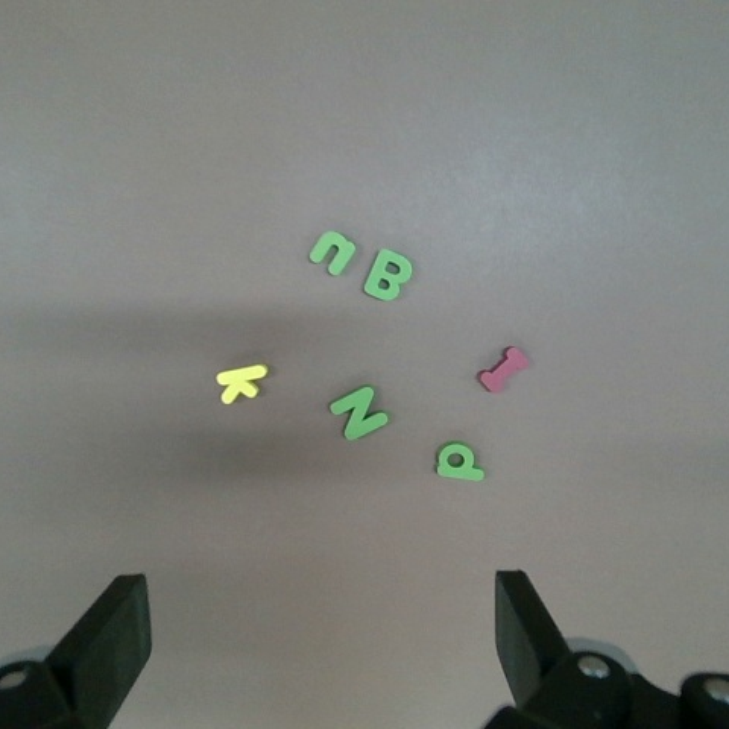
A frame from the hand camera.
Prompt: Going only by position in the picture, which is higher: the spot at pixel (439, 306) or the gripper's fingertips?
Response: The spot at pixel (439, 306)

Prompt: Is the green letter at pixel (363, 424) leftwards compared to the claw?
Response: No

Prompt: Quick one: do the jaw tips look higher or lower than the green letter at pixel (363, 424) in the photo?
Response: Lower

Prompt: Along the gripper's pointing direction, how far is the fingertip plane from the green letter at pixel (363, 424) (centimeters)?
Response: 23.8

